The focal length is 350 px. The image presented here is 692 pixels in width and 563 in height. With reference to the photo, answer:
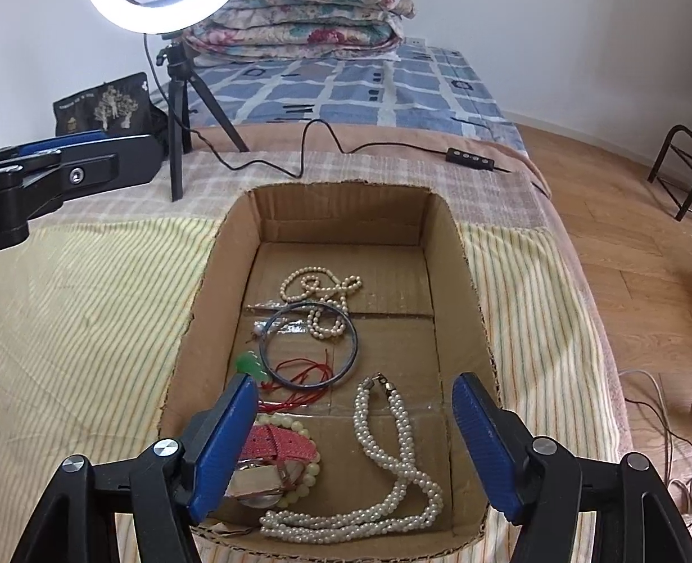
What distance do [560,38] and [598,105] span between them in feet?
1.301

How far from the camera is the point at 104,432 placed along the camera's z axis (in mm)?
197

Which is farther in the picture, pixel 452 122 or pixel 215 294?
pixel 452 122

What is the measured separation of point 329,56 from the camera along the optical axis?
0.922m

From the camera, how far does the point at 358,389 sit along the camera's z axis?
217 millimetres

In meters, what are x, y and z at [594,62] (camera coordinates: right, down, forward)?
(1.126, -1.015, 1.035)

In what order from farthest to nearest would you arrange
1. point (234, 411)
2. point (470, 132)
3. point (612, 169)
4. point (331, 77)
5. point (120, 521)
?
point (612, 169)
point (331, 77)
point (470, 132)
point (120, 521)
point (234, 411)

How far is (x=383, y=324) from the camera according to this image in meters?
0.260

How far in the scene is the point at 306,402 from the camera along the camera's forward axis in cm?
21.9

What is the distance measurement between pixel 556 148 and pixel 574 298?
1.368 metres

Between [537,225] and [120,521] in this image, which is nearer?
[120,521]

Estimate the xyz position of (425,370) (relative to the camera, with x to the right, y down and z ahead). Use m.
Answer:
(0.056, 0.063, 0.235)

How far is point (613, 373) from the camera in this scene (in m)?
0.239

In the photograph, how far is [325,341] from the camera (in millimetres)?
252

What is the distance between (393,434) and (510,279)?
7.03 inches

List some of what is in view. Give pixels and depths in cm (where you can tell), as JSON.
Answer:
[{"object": "dark bangle", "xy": [310, 343]}, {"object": "thick pearl necklace", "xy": [397, 464]}, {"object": "wooden floor", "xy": [638, 273], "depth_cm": 75.7}, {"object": "green pendant", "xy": [247, 365]}, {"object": "pink watch", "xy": [280, 445], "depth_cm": 15.2}, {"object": "thin pearl string", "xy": [319, 289]}]

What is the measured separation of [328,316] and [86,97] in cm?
53.6

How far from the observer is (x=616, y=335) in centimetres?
62.1
